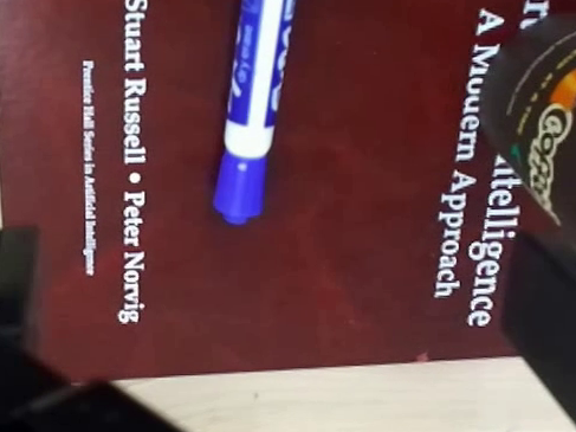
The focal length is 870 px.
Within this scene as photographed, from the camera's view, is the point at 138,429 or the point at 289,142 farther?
the point at 289,142

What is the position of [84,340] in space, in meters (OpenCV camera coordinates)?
(-0.082, 0.051, 0.347)

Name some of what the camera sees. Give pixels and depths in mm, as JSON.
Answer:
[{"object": "book", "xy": [368, 140], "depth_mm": 340}, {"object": "marker", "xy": [263, 51], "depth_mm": 296}]

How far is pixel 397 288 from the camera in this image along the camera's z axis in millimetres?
373

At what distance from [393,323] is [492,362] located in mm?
92

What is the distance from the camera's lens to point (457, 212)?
364 mm

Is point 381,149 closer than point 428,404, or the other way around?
point 381,149

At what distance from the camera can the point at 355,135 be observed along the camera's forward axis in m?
0.34

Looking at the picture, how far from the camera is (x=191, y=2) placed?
0.30m

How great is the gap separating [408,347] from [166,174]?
134 millimetres

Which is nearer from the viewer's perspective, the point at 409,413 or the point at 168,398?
the point at 168,398

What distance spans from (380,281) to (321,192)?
49 mm

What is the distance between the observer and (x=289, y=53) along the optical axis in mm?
316

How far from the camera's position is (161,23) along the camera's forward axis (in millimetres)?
300

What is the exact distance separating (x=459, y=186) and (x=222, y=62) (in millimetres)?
109

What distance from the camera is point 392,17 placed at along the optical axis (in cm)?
32.0

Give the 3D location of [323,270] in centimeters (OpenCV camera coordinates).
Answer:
(1.3, 2.2, 36.0)

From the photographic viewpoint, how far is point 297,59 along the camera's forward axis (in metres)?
0.32
